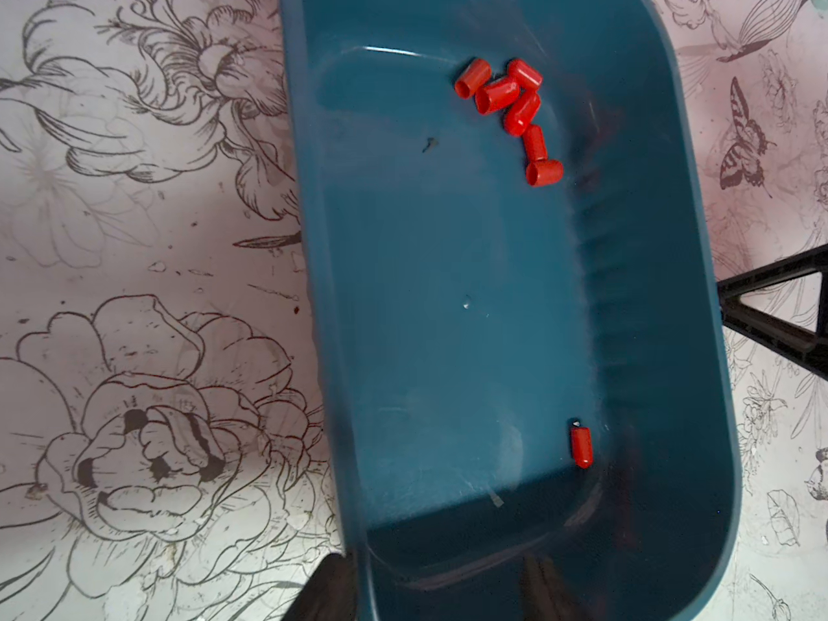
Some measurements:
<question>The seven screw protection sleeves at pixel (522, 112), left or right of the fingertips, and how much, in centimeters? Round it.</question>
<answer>Right by 4 cm.</answer>
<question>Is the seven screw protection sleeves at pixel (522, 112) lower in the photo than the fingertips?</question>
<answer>No.</answer>
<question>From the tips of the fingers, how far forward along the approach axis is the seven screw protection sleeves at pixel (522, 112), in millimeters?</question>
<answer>Roughly 171 mm.</answer>
